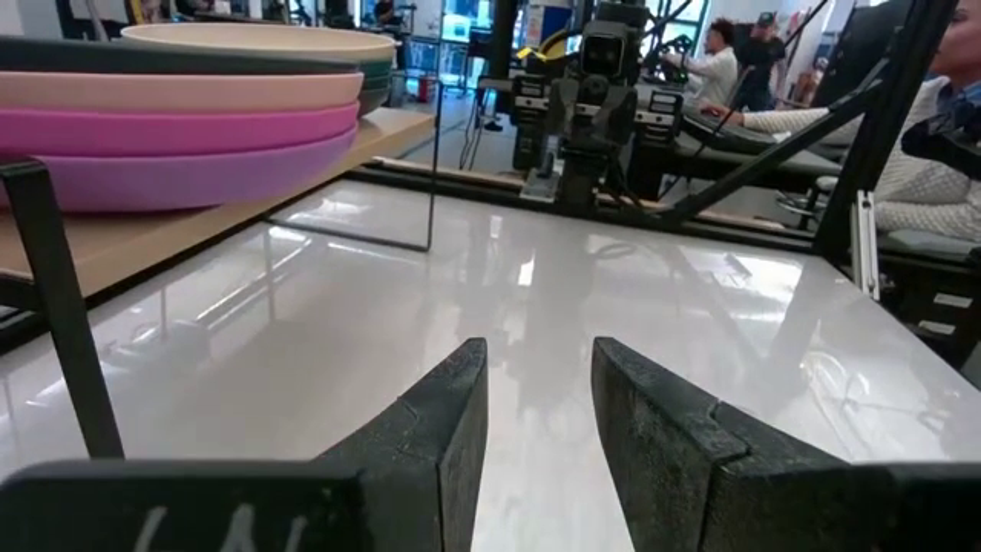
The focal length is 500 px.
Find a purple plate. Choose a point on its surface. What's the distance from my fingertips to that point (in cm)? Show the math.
Where the fingertips would meet: pixel (540, 367), depth ≈ 11.0 cm
Purple plate: pixel (267, 169), depth ≈ 21.8 cm
Ahead = object depth - fingertip depth = 21.8 - 11.0 = 10.8 cm
Right of the fingertips ≈ -11.0 cm
Down from the fingertips ≈ -6.8 cm
Distance = √(ahead² + right² + down²) = √(10.8² + (-11.0)² + (-6.8)²) = 16.8 cm
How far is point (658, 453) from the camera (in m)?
0.071
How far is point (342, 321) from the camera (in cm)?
42.2
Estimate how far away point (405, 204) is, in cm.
68.6
